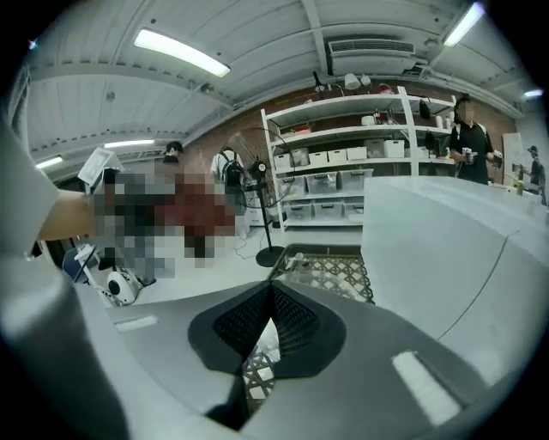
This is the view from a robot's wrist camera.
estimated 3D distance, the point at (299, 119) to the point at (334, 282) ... 2.41 metres.
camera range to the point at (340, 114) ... 1.68 metres.
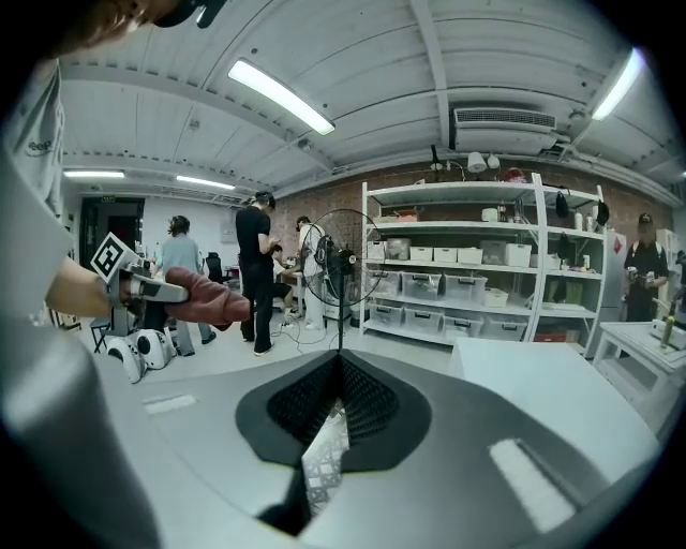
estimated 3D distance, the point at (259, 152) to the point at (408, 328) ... 3.58 metres.
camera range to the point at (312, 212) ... 3.24 metres.
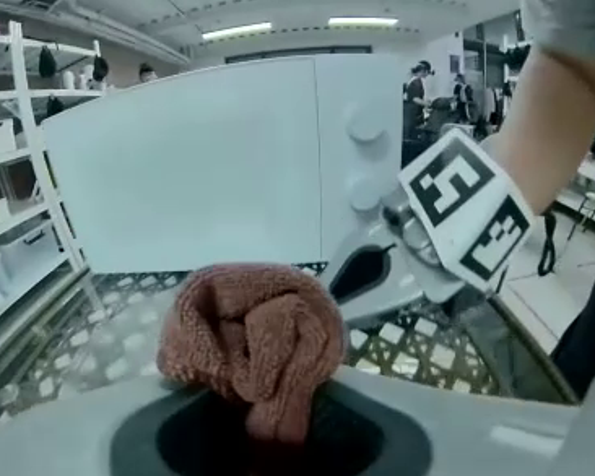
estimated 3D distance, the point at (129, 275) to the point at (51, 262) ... 1.75 metres.
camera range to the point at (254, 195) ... 0.28 metres.
